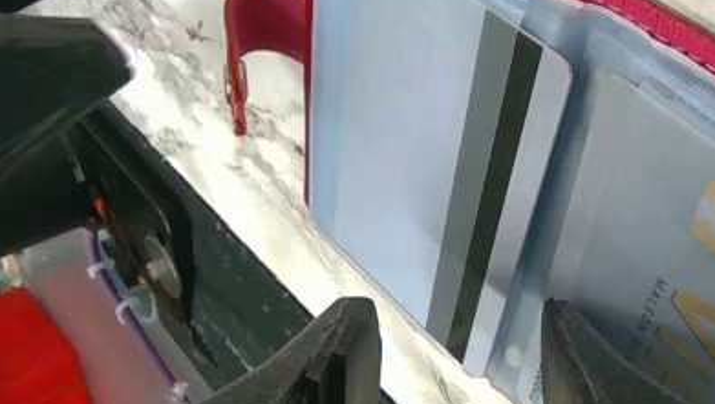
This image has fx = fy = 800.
- which one is more distant the spot at pixel (161, 22) or the spot at pixel (355, 26)
= spot at pixel (161, 22)
- Give me the depth of the spot at pixel (79, 366). Measure in cm. Digits only.
= 74.2
- How far back from the lens is the spot at pixel (452, 57) in cm? Digits only.
= 13.8
- Does the spot at pixel (501, 223) appear closer to the camera than the spot at pixel (41, 194) in this picture?
= yes
- What's the as-the-crow-flies distance from the spot at pixel (501, 223) to the spot at pixel (355, 26) in cm? Digits only.
= 4.9
- What's the camera's distance to the spot at pixel (24, 26) in cm? Digits only.
= 15.4
- What's the distance between the spot at pixel (452, 57) and the spot at pixel (161, 22) in cm? Digits only.
= 16.3
